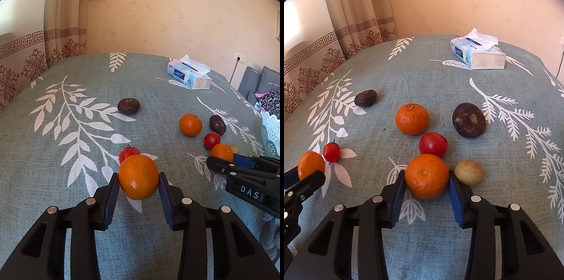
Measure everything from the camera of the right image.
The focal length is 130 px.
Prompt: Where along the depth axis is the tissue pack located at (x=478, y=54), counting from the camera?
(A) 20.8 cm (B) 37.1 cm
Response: A

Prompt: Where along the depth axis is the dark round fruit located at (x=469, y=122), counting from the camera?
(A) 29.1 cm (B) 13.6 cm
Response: B

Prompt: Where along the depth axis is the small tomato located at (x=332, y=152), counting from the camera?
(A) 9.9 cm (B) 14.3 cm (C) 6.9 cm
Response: B

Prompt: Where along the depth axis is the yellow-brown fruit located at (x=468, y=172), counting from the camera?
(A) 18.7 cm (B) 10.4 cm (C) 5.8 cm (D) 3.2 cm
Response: B

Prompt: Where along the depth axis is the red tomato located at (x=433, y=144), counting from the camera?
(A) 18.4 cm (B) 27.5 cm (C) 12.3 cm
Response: C

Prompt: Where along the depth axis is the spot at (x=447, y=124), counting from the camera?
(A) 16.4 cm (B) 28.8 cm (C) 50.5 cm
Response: A

